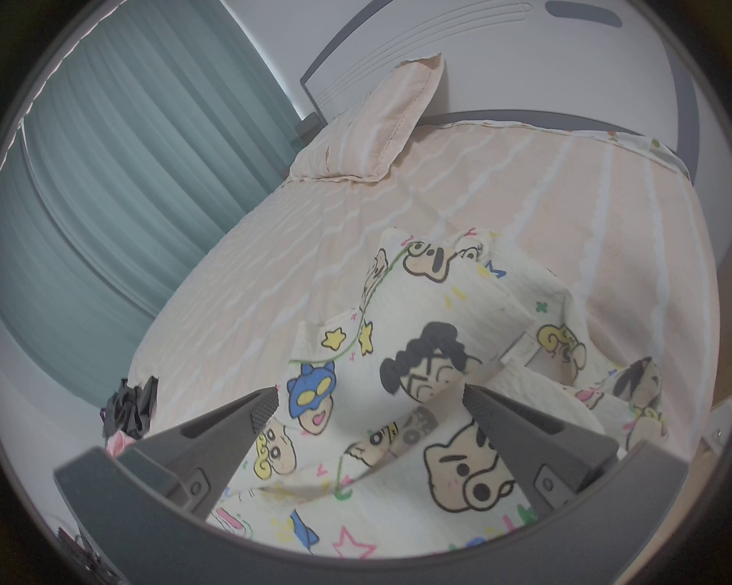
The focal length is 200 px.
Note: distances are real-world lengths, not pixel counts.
est. distance the spot at (429, 188) to the spot at (368, 128) = 24.9 centimetres
depth reading for the spot at (476, 193) = 21.3 centimetres
distance camera to the spot at (296, 143) = 120.2 centimetres
distance from camera to the spot at (340, 229) = 28.9 centimetres
farther from camera (the spot at (368, 128) vs the spot at (429, 188)) = the spot at (368, 128)
distance from camera to the spot at (322, 229) = 32.0 centimetres
